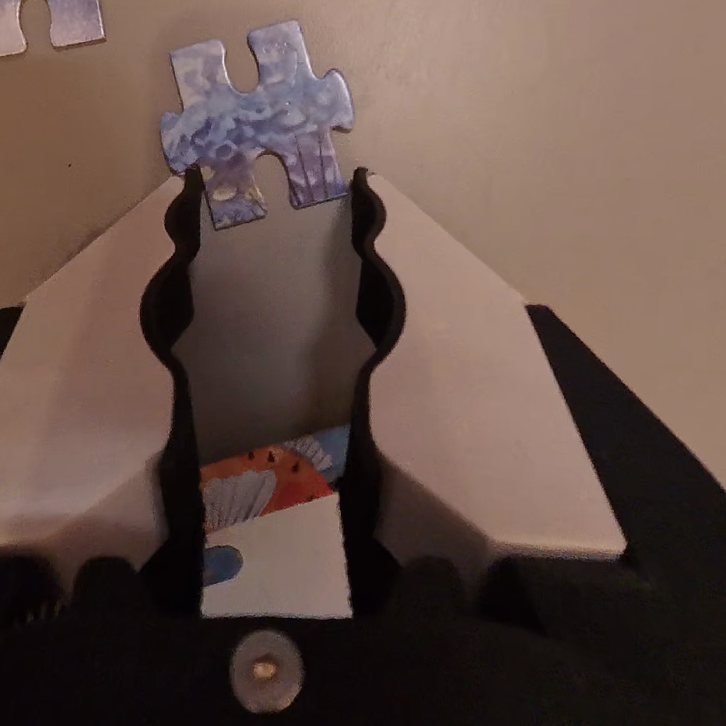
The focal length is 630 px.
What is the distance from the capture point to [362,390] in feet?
0.270

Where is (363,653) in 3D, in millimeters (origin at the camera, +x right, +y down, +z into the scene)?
(-1, 22, 57)

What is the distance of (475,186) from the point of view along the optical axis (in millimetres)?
153

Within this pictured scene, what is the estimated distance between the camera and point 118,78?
0.139m

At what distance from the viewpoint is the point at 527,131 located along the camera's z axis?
0.153 meters

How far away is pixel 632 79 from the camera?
0.508ft

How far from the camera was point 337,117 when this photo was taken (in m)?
0.147

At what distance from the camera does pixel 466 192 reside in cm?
15.3

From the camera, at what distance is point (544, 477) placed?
7.6cm

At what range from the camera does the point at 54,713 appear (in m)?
0.050
